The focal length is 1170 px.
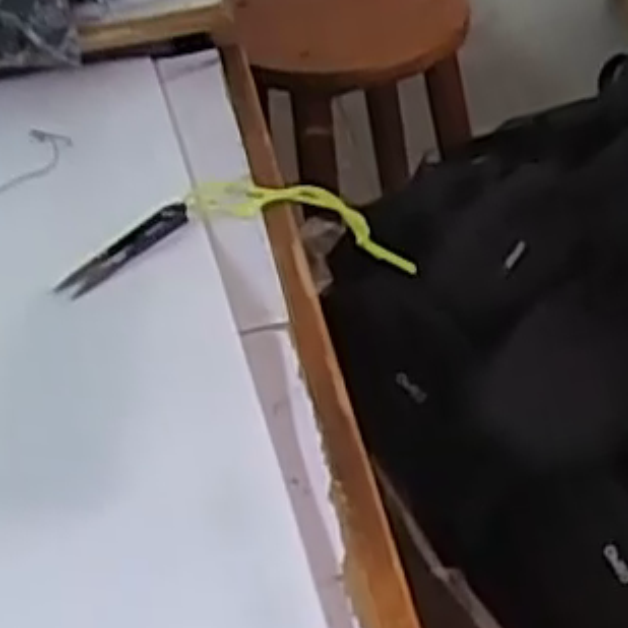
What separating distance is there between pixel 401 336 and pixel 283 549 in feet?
1.07

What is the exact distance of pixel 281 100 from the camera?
1.24 meters

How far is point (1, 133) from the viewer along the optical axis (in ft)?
2.64

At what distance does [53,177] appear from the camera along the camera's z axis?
0.77 meters

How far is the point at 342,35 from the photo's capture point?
117.9 cm

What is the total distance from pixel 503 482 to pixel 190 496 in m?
0.26

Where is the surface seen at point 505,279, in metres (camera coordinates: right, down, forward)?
(0.138, -0.024, 0.853)

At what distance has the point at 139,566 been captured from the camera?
514 mm

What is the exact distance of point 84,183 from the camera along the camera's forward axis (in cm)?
79.4

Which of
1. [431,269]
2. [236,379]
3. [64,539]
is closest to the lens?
[64,539]

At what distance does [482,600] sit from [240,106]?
0.39 meters

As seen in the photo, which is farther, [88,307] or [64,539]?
[88,307]

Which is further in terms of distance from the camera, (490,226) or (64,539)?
(490,226)

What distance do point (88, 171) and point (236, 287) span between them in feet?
0.64

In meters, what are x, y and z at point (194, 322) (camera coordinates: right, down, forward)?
(-0.061, 0.005, 0.607)

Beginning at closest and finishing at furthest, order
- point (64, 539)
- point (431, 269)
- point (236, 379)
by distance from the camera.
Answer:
point (64, 539), point (236, 379), point (431, 269)

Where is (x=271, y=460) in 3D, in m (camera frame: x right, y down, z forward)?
(-0.020, 0.068, 0.547)

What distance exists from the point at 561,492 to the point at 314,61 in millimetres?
607

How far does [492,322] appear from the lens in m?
0.84

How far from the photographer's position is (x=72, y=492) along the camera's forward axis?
1.764ft

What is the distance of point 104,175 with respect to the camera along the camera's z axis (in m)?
0.80

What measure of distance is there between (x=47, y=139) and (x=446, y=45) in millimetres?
607

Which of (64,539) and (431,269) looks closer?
(64,539)
